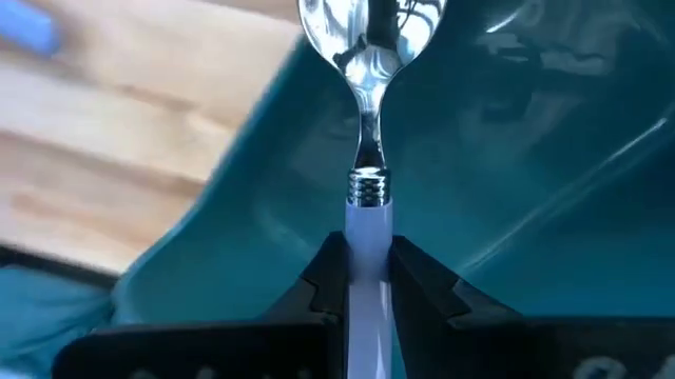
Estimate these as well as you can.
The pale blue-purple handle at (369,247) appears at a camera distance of 9.2 cm.
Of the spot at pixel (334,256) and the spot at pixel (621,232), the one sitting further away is the spot at pixel (621,232).
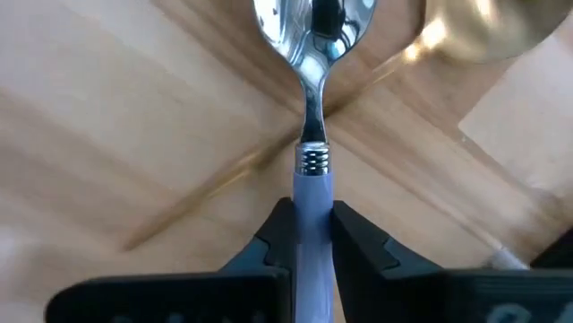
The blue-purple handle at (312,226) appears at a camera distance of 9.4 cm.
